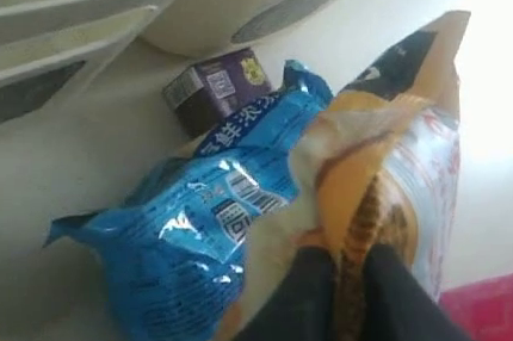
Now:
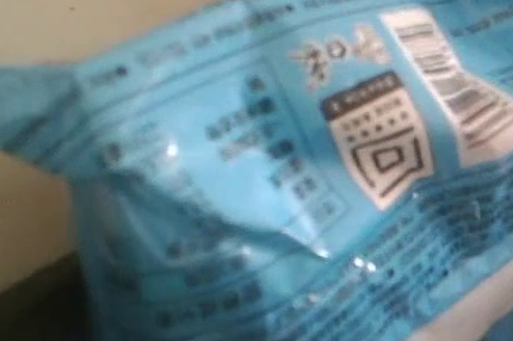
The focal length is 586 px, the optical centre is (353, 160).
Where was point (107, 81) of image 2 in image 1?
[147, 214]
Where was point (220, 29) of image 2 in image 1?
[174, 190]
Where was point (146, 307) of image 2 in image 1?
[163, 288]
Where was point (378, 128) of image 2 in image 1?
[232, 215]
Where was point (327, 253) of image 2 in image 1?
[223, 262]
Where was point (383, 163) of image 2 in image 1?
[236, 229]
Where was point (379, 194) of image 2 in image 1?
[237, 241]
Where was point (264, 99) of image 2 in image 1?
[191, 212]
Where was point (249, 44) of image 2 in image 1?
[184, 193]
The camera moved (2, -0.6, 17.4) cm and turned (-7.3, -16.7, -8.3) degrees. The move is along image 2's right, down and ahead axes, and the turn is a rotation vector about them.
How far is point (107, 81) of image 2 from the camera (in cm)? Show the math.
In image 1: (147, 214)
Lens distortion: small
With the camera's turn undone = (147, 214) rotated by (7.3, 16.7, 8.3) degrees = (325, 121)
Disparity in x = 325 - 107 = 218 px
Pixels from centre = 325 - 353 = -28 px
Depth = (focal length * move right - pixels from centre * move ahead) / disparity = (586 * 2 - (-28) * 17.4) / 218 = (1172 - (-487.2)) / 218 = 1659.2 / 218 = 7.6 cm
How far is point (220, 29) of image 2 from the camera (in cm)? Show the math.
In image 1: (174, 190)
Lens distortion: small
With the camera's turn undone = (174, 190) rotated by (7.3, 16.7, 8.3) degrees = (352, 102)
Disparity in x = 352 - 220 = 132 px
Pixels from centre = 352 - 353 = -1 px
Depth = (focal length * move right - pixels from centre * move ahead) / disparity = (586 * 2 - (-1) * 17.4) / 132 = (1172 - (-17.4)) / 132 = 1189.4 / 132 = 9.0 cm
